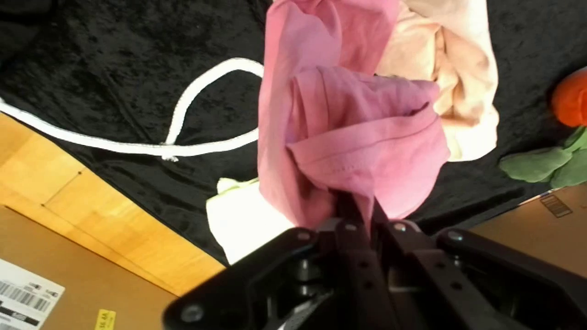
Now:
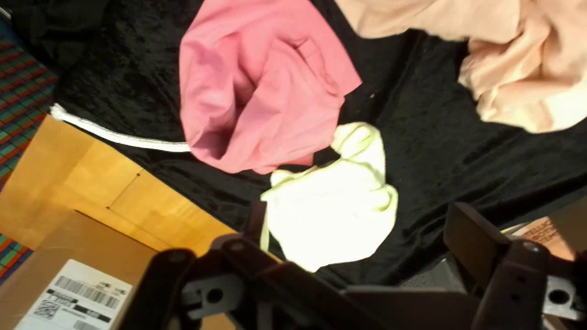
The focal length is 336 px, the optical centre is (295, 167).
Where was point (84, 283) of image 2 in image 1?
[10, 283]
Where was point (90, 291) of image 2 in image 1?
[17, 292]
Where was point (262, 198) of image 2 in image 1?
[207, 203]
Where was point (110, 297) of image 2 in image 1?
[39, 299]
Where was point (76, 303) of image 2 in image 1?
[1, 305]
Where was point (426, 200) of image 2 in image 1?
hidden
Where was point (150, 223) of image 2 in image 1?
[88, 222]
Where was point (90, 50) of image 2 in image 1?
[38, 44]
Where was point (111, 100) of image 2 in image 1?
[56, 95]
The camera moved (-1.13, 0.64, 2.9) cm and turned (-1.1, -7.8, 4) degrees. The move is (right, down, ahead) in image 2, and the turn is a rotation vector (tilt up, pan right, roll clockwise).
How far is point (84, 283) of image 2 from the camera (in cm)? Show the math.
In image 1: (10, 283)
Lens distortion: small
Corrected for the turn = (10, 283) rotated by (1.1, 7.8, -4) degrees = (90, 281)
Shift in x = 90 - 84 = 6 px, too small to triangulate
Depth by eye ~ 50.1 cm
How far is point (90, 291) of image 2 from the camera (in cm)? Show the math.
In image 1: (17, 292)
Lens distortion: small
Corrected for the turn = (17, 292) rotated by (1.1, 7.8, -4) degrees = (96, 289)
Shift in x = 96 - 90 = 6 px, too small to triangulate
Depth by eye ~ 49.9 cm
